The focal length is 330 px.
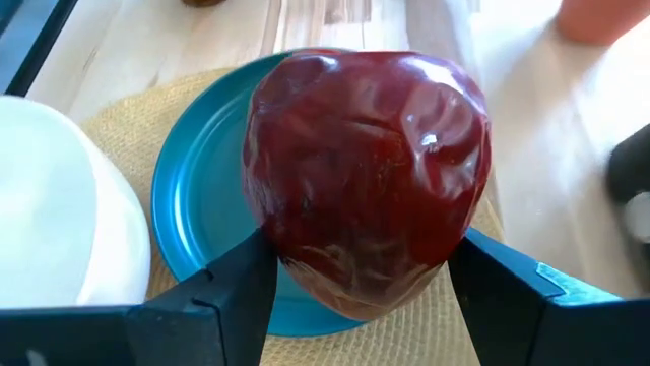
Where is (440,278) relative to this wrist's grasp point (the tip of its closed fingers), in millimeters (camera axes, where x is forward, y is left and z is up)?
(95, -56, -39)

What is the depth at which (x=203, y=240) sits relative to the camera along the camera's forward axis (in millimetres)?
212

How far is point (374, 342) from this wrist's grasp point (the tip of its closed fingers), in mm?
111

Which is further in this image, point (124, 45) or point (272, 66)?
point (124, 45)

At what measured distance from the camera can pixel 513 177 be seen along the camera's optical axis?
231 mm

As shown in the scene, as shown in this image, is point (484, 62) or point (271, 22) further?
point (271, 22)

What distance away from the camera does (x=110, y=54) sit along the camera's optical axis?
31.4cm

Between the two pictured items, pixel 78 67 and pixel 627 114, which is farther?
pixel 78 67

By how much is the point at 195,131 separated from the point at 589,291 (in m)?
0.235

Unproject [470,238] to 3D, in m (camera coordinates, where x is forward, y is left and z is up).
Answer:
(0.092, -0.039, -0.015)

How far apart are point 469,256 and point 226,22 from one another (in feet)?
1.062

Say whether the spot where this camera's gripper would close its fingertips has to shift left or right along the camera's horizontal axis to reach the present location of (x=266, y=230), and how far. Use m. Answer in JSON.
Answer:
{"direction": "left", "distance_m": 0.028}

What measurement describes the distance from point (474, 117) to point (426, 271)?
0.127ft

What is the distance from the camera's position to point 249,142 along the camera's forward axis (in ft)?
0.279

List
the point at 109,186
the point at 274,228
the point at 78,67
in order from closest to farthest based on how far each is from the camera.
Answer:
the point at 274,228 < the point at 109,186 < the point at 78,67

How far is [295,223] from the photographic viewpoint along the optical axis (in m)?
0.078

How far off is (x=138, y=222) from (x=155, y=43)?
218 mm

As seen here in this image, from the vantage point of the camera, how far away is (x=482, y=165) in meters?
0.077

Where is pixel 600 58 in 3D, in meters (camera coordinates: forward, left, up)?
(0.268, -0.220, 0.103)

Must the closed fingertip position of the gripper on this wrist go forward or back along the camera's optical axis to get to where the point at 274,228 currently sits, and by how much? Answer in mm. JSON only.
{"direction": "back", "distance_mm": 26}

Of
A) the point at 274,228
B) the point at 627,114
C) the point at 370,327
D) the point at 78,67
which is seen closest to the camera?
the point at 274,228

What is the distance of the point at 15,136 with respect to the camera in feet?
0.611

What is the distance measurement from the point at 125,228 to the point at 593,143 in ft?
0.996

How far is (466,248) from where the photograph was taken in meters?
0.090

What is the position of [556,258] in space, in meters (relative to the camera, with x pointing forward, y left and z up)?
(0.206, -0.141, -0.046)

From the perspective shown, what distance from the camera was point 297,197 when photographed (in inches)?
2.98

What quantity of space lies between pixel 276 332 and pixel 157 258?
108mm
